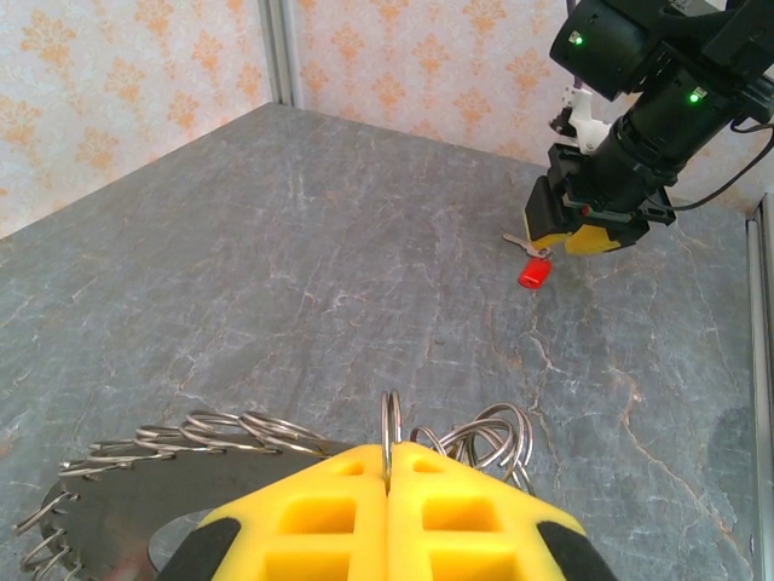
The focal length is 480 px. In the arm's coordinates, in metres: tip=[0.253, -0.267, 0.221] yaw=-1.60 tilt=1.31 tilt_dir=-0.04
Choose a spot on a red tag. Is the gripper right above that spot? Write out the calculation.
Red tag: pixel (536, 271)
Going straight down, the gripper lands: below the picture
Error right in the picture ≈ 0.149 m
Error up in the picture ≈ 0.315 m
Picture right, in the arm's axes = (cos(yaw), sin(yaw)) = (cos(-1.60), sin(-1.60)) = (-0.029, -1.000)
Picture up, in the arm's axes = (-sin(yaw), cos(yaw)) = (1.000, -0.029)
Move = error right · picture right + error up · picture up = 0.149 · (-0.029, -1.000) + 0.315 · (1.000, -0.029) = (0.311, -0.158) m
Goal = tip + move = (0.253, -0.267) + (0.311, -0.158) = (0.564, -0.425) m
Length of the move = √(0.311² + (-0.158)²) = 0.349 m
Lined up (within 0.02 m)? 0.349 ≥ 0.02, so no
